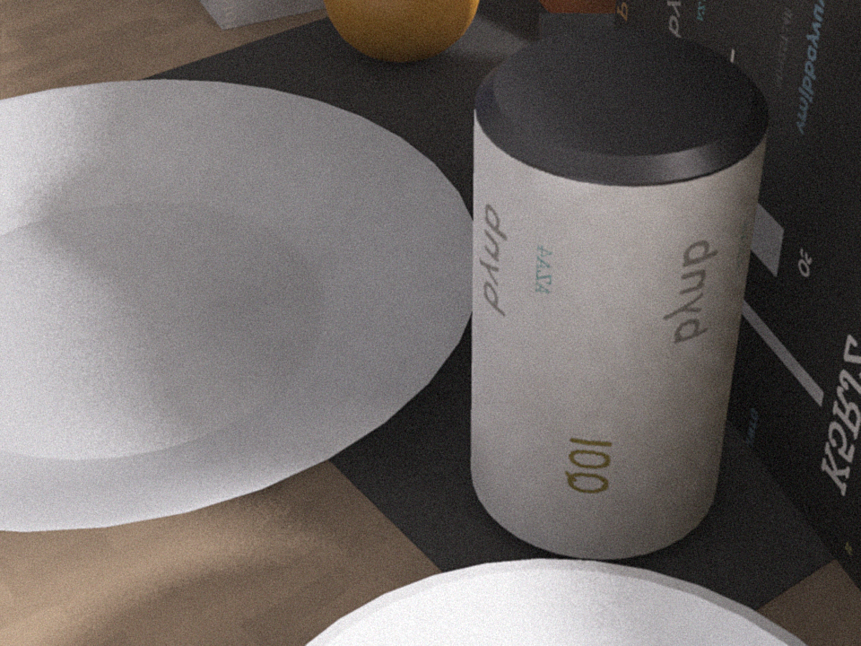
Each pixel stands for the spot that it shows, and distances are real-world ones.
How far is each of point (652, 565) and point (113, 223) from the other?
223 mm

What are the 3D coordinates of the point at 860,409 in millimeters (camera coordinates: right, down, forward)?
(103, 21, 367)

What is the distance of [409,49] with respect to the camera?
58.7 centimetres

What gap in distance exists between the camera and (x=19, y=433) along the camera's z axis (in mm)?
431

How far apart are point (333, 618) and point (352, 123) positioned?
0.659 feet

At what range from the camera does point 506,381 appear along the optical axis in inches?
14.55

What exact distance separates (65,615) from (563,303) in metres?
0.150

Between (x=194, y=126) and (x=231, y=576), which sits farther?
(x=194, y=126)

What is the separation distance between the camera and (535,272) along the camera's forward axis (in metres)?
0.343

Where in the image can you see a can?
[608,285]

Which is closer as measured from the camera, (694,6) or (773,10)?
(773,10)

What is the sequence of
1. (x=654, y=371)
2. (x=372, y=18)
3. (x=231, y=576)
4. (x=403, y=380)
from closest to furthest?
1. (x=654, y=371)
2. (x=231, y=576)
3. (x=403, y=380)
4. (x=372, y=18)

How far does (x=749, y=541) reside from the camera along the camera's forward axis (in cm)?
40.2

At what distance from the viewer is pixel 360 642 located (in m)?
0.319

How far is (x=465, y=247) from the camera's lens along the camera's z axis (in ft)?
1.528

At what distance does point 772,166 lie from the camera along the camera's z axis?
0.383m

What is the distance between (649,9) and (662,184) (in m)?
0.124

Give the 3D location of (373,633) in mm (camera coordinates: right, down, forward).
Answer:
(-12, 65, 320)
